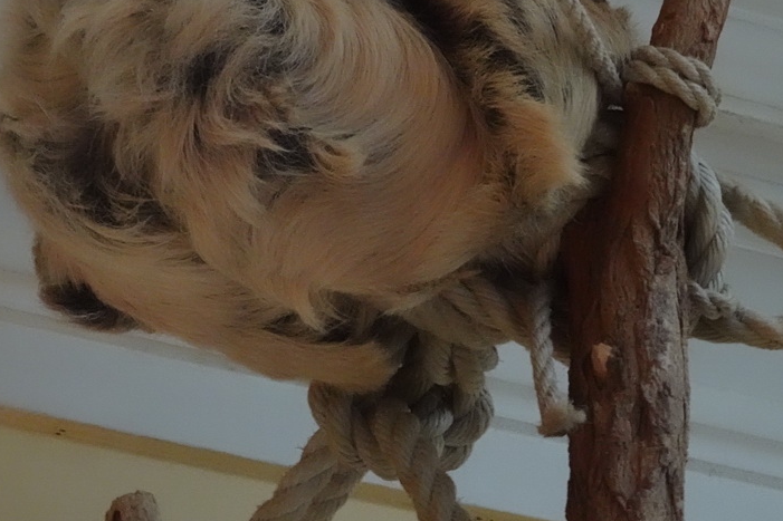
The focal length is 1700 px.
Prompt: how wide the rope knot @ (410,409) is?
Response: 8.1 cm

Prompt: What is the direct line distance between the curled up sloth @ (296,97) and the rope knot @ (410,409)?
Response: 29.4 cm

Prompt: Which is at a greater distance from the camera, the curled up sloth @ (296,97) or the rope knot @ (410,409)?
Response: The rope knot

